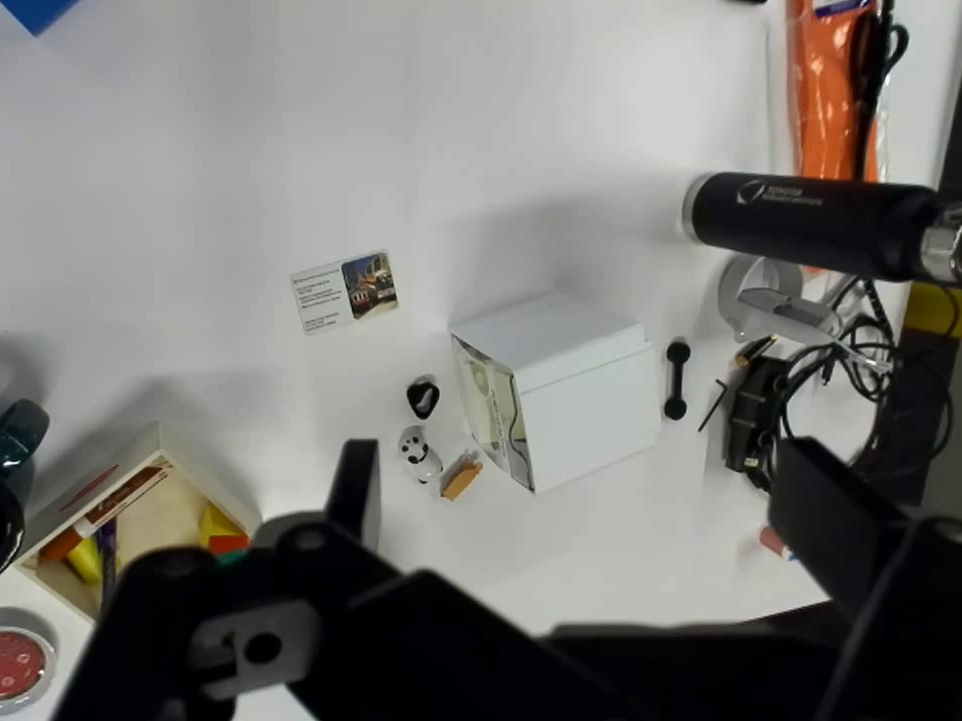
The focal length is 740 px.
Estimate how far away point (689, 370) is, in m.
0.774
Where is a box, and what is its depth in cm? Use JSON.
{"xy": [557, 362], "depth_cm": 54.6}
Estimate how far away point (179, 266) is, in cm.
56.4
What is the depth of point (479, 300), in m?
0.663
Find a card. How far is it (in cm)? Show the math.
Position in the image: (343, 291)
Endpoints: (297, 305), (393, 280)
Size in pixels = √((393 - 297)² + (305 - 280)²) = 99 px
Real size ≈ 8.4 cm
Distance = focal length · real size / size in pixels = 740 · 8.4 / 99 = 62.8 cm
